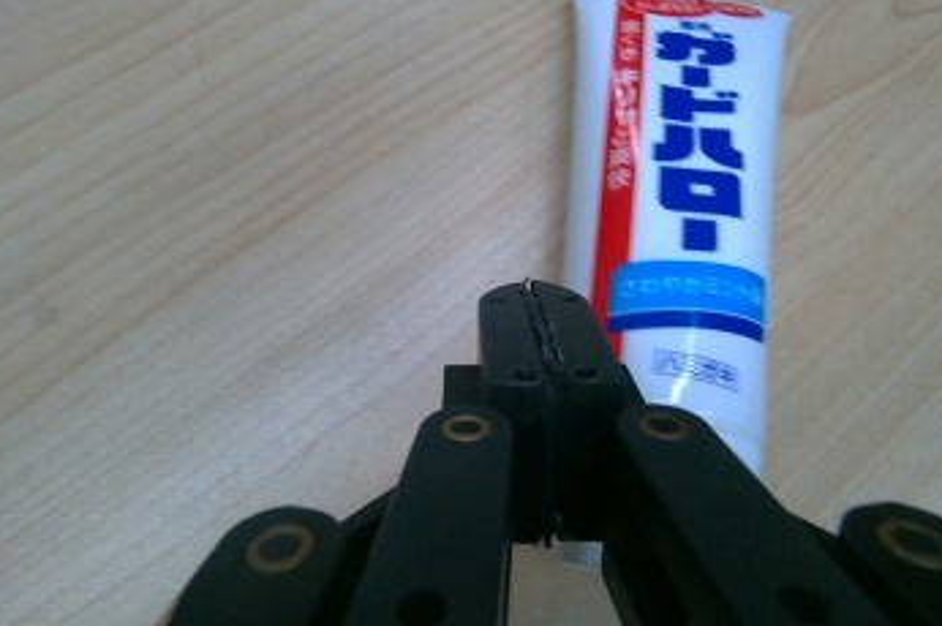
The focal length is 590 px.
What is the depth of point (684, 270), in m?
0.110
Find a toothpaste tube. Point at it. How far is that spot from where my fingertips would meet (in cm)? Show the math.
Where the fingertips would meet: at (518, 310), depth ≈ 11.2 cm
Toothpaste tube: at (679, 50), depth ≈ 14.4 cm
Forward = object depth - fingertip depth = 14.4 - 11.2 = 3.2 cm
Right of the fingertips ≈ 4.2 cm
Down from the fingertips ≈ -6.3 cm
Straight-line distance = √(forward² + right² + down²) = √(3.2² + 4.2² + (-6.3)²) = 8.2 cm
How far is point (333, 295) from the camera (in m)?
0.141
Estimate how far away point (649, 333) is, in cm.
10.6
